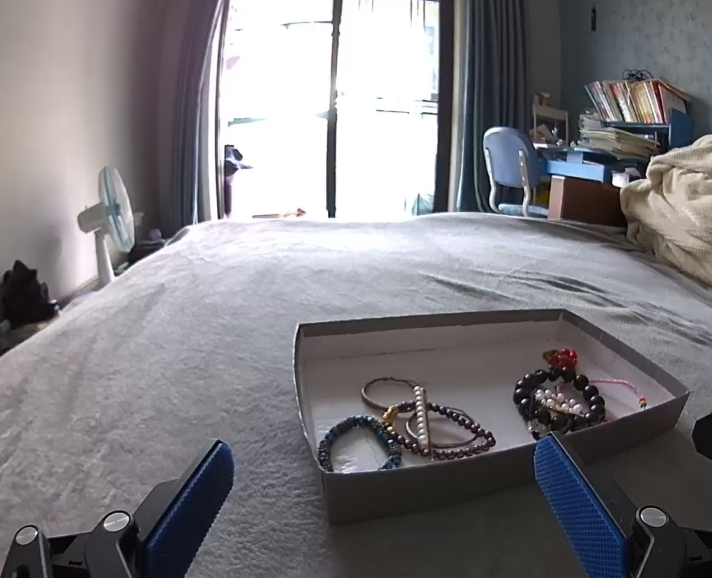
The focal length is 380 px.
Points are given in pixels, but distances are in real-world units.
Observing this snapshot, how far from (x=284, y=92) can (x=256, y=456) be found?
117.32 inches

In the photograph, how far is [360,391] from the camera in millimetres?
287

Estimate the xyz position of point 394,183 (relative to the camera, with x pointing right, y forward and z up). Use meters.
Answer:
(0.279, 2.761, 0.801)

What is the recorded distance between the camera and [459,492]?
0.556 feet

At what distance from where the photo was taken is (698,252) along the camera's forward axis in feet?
2.35

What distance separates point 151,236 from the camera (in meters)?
2.14

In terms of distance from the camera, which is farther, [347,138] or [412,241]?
[347,138]

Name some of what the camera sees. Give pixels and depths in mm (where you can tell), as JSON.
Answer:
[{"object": "grey bedspread", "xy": [154, 360], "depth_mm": 322}, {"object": "shallow grey box", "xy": [421, 491], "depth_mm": 163}, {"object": "thin metal bangle", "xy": [385, 391]}, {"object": "chunky black bead bracelet", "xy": [559, 399]}, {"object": "dark purple bead strand", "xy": [456, 430]}, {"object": "blue beaded bracelet", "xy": [352, 435]}]

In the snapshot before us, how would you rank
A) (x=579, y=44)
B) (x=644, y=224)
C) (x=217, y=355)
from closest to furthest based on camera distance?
(x=217, y=355), (x=644, y=224), (x=579, y=44)

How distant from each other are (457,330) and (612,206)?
120.9cm

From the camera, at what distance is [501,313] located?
0.37m

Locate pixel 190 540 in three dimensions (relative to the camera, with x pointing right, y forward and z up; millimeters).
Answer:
(-42, 69, -58)

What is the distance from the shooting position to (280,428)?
0.24 m

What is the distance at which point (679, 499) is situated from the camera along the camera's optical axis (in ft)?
0.48

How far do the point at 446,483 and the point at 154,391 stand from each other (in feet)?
0.79

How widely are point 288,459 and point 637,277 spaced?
0.91 m

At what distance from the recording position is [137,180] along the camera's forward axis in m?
2.07

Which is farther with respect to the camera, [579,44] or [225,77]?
[225,77]
